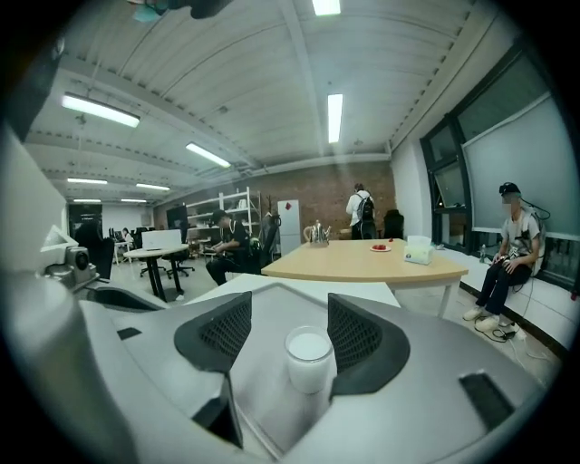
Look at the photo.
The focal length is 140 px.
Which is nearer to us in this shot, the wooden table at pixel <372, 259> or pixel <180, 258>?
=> The wooden table at pixel <372, 259> is nearer the lens.
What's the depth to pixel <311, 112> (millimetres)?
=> 2031 millimetres.
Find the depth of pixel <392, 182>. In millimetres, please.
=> 3179 millimetres or so.
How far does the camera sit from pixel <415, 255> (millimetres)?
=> It's 566 millimetres away.
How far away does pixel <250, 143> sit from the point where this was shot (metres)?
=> Its depth is about 2.95 metres.
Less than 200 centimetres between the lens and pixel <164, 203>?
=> No
